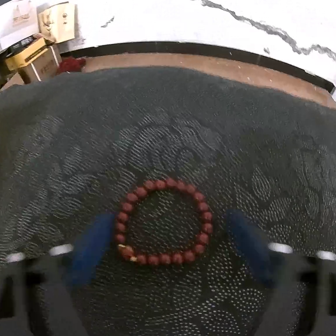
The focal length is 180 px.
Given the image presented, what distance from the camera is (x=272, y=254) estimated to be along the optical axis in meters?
0.068

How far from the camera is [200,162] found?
0.138 m

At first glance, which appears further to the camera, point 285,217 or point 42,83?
point 42,83

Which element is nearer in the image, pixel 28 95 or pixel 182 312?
pixel 182 312

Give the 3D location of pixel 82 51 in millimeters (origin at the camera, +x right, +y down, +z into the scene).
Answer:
(-745, -1008, 1173)

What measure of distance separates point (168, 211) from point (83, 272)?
2.73 inches

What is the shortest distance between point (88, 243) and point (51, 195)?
7.4 cm

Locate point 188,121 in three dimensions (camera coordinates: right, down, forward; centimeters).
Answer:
(1.9, -4.3, 16.2)

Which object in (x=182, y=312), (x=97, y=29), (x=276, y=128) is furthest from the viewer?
(x=97, y=29)

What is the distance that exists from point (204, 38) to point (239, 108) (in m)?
1.235

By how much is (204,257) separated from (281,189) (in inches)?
3.29

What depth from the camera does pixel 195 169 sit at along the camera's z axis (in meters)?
0.135

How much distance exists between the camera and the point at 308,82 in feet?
3.446

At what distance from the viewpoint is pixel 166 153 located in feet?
0.470

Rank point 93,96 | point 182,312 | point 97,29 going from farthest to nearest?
point 97,29
point 93,96
point 182,312

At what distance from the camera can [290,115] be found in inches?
6.73

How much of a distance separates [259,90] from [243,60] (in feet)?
4.077

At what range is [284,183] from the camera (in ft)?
0.414

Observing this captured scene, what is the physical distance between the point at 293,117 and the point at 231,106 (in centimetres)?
8.4

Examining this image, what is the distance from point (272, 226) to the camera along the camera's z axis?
4.29 inches

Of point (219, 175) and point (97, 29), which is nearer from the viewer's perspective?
point (219, 175)

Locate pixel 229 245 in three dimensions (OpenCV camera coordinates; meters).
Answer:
(0.040, 0.051, 0.105)

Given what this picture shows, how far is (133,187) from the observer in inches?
5.08
